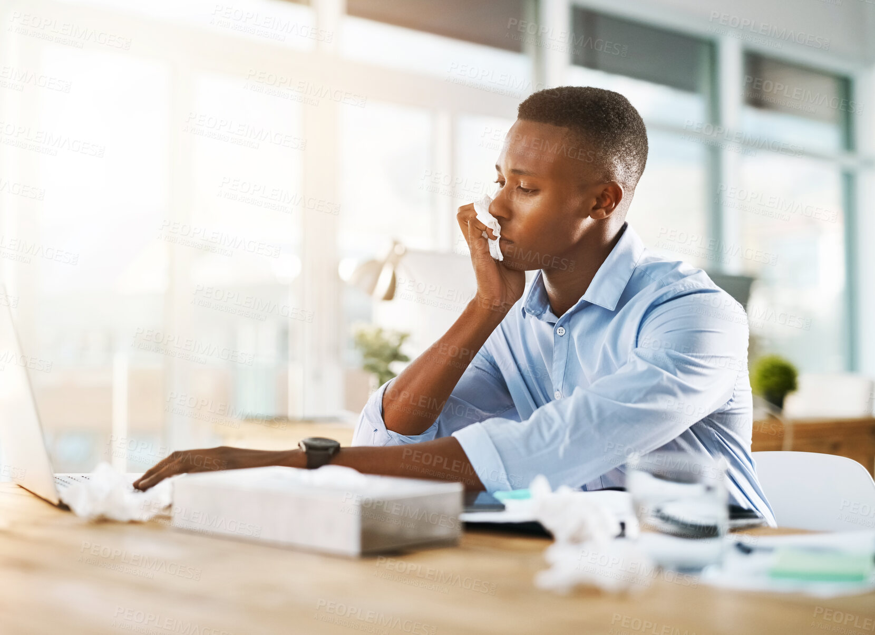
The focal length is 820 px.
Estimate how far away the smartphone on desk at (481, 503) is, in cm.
86.4
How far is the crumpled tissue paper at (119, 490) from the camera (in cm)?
80.0
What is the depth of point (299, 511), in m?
0.666
